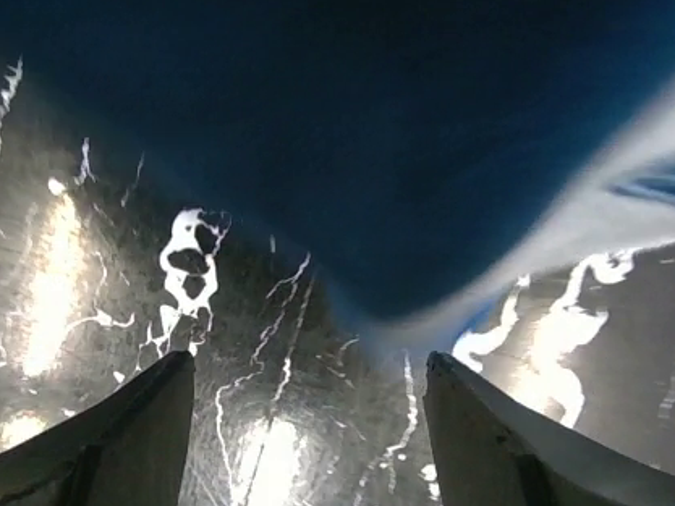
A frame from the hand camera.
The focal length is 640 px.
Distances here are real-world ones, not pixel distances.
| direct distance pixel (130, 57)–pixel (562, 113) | 18.2 centimeters |
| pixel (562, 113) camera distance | 27.6 centimeters |
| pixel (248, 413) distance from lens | 27.0 centimeters |
